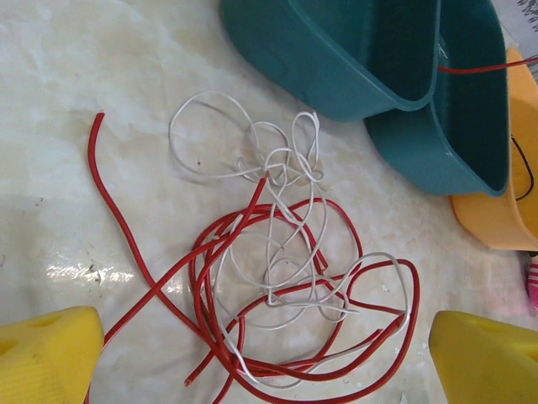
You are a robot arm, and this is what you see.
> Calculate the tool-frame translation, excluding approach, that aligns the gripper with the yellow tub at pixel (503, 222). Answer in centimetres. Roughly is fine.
It's 25 cm to the right and 10 cm down in the gripper's frame.
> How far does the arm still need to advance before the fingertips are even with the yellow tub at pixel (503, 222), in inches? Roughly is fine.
9 in along the approach axis.
